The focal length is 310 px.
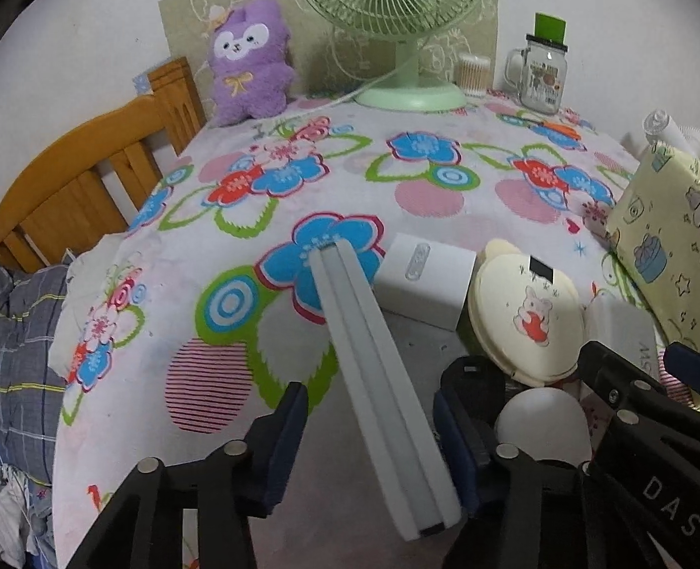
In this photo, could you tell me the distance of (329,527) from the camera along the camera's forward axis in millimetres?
97

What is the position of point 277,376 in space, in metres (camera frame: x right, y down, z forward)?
(-0.036, 0.045, 0.145)

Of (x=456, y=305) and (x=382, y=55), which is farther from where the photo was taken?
(x=382, y=55)

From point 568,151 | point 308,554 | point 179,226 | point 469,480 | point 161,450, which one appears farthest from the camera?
point 568,151

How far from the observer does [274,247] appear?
0.673 feet

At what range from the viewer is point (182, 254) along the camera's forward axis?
217 mm

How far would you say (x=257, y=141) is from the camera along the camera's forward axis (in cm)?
34.4

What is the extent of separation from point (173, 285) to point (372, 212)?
0.15 m

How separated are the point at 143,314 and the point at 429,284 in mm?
191

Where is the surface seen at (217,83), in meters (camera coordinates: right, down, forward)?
(-0.206, -0.313, 0.366)

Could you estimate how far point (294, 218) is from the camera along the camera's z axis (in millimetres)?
224

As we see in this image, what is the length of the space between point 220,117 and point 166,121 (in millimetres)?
137

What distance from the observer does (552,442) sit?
8.8 cm

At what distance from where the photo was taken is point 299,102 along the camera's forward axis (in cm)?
44.2

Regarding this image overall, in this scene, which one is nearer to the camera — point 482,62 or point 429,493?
point 429,493

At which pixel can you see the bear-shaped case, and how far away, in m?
(523, 306), 0.132 m

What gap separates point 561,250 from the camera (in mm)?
179

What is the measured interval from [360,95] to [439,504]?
0.49 metres
